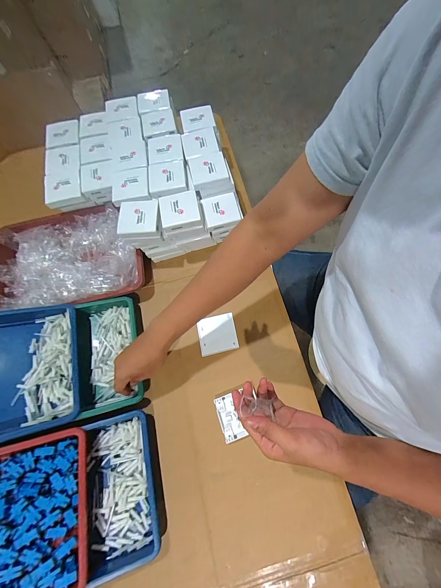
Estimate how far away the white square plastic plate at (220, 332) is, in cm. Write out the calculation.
Endpoints: (198, 338), (236, 330)
Real span ≈ 8.9 cm
Span in the image = √((236 - 198)² + (338 - 330)²) = 39 px
Focal length ≈ 250 px
Depth = focal length × real span / span in the image = 250 × 8.9 / 39 = 57.1 cm
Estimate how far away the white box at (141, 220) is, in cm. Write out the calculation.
Endpoints: (117, 220), (159, 220)
Real span ≈ 9.4 cm
Span in the image = 159 - 117 = 42 px
Depth = focal length × real span / span in the image = 250 × 9.4 / 42 = 56.0 cm
